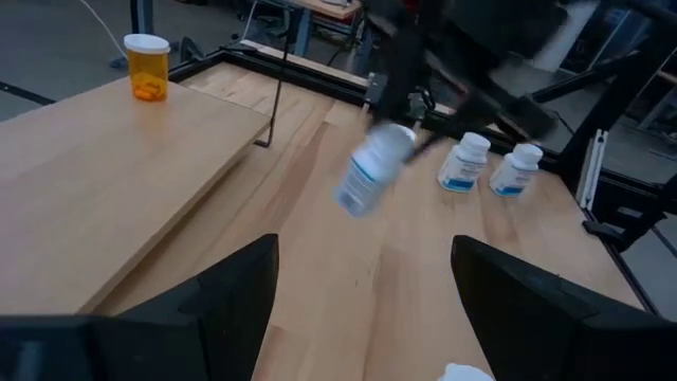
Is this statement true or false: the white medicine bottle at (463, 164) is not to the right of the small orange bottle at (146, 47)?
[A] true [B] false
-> B
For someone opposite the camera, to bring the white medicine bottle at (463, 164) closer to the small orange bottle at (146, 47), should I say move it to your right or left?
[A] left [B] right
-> B
